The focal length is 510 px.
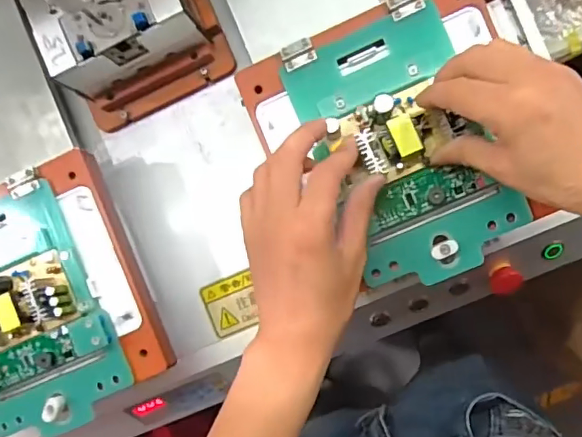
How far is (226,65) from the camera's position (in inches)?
19.36

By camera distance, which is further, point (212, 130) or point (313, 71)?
point (212, 130)

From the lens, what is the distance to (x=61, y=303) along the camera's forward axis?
41.9cm

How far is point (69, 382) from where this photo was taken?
1.417 ft

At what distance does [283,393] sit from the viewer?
12.75 inches

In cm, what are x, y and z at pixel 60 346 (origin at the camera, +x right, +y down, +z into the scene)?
(-18.7, 10.6, 43.0)

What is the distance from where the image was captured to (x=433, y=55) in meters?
0.388

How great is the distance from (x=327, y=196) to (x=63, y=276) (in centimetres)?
23.9

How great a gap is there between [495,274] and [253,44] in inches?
11.57

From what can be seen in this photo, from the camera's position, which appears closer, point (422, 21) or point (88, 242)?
point (422, 21)

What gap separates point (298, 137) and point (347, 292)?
0.109 m

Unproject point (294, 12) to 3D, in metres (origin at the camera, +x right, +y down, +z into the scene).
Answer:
(0.005, -0.177, 0.463)

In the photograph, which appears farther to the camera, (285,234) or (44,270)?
(44,270)

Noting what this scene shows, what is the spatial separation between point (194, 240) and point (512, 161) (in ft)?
0.966

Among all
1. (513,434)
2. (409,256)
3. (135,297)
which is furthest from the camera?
(513,434)

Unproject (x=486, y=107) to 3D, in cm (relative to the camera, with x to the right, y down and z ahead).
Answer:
(11.6, -6.5, 30.1)

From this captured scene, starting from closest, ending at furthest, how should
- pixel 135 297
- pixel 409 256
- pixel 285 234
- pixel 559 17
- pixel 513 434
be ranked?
pixel 285 234 → pixel 409 256 → pixel 135 297 → pixel 513 434 → pixel 559 17

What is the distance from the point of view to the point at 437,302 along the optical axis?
471mm

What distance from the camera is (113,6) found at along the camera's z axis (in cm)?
42.8

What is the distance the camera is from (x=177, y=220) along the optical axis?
49.6 centimetres

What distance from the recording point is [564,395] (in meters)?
1.262

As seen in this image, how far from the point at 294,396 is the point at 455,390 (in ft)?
1.127

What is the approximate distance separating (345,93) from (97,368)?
297 millimetres
